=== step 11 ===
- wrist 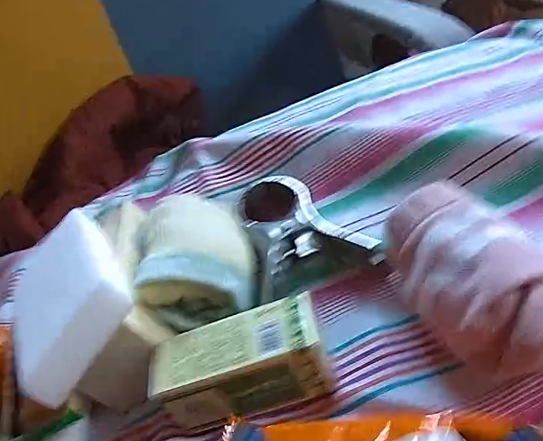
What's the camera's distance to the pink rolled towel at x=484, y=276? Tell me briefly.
Estimated at 14.5 centimetres.

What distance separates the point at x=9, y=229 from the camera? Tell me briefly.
It's about 53.2 centimetres away.

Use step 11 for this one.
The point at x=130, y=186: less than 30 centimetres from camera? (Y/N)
N

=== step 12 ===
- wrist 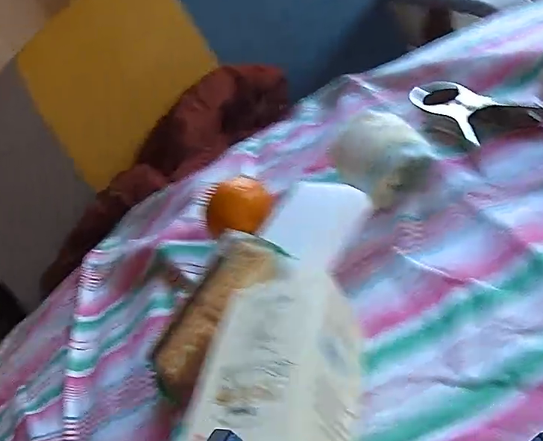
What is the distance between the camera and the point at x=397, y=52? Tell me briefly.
About 93.1 centimetres from the camera.

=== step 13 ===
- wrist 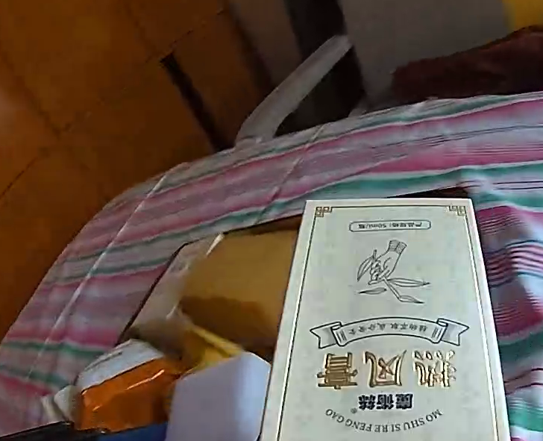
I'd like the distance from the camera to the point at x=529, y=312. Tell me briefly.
About 21.8 centimetres from the camera.

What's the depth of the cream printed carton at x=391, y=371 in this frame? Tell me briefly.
About 8.7 centimetres.

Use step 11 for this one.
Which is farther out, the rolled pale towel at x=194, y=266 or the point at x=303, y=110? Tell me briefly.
The farther one is the point at x=303, y=110.

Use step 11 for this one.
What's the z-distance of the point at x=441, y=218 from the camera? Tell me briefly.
Estimated at 17.4 centimetres.

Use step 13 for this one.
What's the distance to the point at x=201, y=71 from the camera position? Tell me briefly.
Looks like 130.8 centimetres.

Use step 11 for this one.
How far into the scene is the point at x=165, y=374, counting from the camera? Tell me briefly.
I'd estimate 17.9 centimetres.

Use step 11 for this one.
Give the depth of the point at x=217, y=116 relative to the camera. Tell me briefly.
About 85.8 centimetres.

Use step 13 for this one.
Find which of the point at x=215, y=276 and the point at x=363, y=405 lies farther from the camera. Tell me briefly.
It's the point at x=215, y=276.

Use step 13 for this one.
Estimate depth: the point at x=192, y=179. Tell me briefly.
It's about 69.7 centimetres away.

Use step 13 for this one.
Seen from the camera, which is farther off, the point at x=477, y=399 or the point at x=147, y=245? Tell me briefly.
The point at x=147, y=245 is deeper.

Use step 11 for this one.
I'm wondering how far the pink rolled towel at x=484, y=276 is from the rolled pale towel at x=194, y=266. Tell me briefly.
approx 12.2 centimetres

